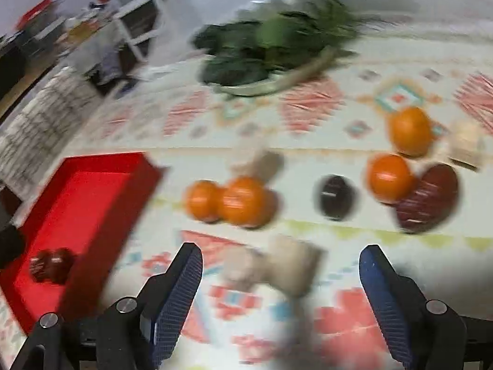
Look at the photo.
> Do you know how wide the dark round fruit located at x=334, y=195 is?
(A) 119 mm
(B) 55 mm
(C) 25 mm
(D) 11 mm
(C)
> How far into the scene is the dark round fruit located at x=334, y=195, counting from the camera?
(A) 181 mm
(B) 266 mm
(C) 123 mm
(A)
